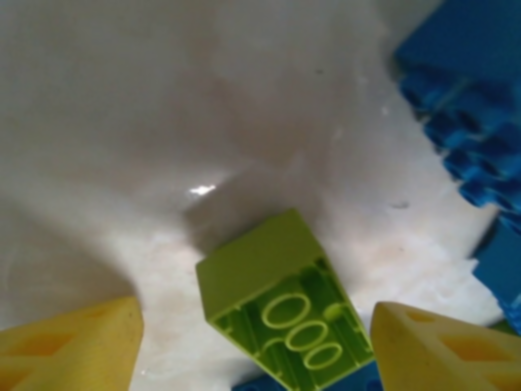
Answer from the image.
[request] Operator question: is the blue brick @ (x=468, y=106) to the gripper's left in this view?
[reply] no
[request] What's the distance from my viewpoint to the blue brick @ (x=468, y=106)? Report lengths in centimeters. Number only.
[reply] 6.0
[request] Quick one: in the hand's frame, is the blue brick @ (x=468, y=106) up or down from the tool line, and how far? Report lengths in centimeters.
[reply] 6.1 up
